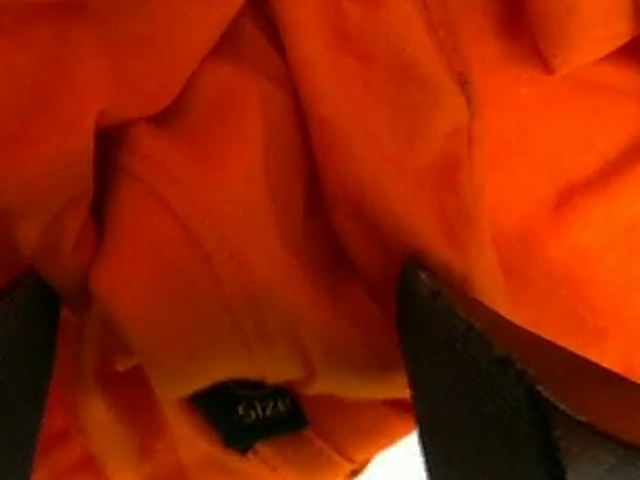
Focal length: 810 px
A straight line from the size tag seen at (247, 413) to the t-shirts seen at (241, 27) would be 7 cm long.
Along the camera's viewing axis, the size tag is 14 cm out.
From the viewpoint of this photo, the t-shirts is 14 cm away.
